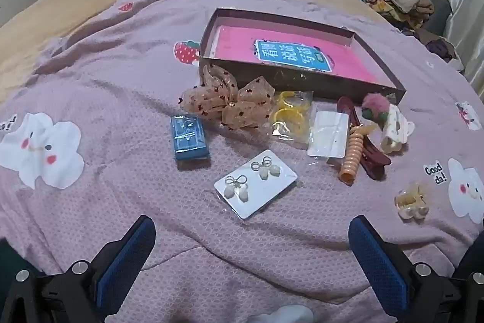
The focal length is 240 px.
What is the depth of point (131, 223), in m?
0.173
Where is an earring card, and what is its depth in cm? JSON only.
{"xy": [262, 191], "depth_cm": 19.5}
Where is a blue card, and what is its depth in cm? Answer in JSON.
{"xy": [289, 54], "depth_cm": 36.8}
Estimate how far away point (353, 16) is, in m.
0.650
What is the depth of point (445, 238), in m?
0.204
